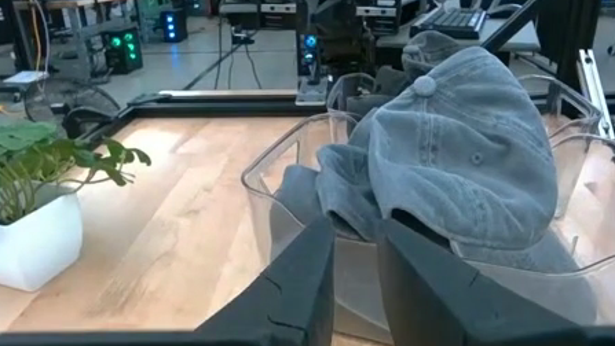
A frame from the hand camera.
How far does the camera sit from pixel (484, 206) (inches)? 10.0 in
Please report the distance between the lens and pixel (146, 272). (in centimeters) 38.8 cm
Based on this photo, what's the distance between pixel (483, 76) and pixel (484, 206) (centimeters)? 11.8 cm
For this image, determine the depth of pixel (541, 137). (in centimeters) 29.7 cm
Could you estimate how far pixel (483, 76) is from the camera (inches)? 12.8 in
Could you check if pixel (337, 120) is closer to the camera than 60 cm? Yes
